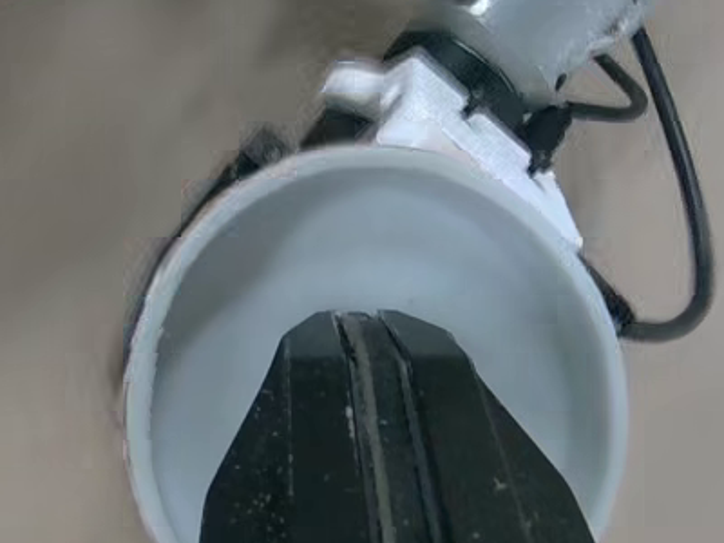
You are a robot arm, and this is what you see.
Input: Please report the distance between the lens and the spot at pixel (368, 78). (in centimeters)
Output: Around 18.8 centimeters.
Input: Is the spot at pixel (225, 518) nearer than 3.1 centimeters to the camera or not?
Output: No.
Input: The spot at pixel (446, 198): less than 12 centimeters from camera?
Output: Yes.
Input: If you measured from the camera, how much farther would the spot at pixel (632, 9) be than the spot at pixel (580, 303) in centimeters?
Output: Around 12.0 centimeters.
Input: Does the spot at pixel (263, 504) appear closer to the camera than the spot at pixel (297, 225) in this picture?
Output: Yes.
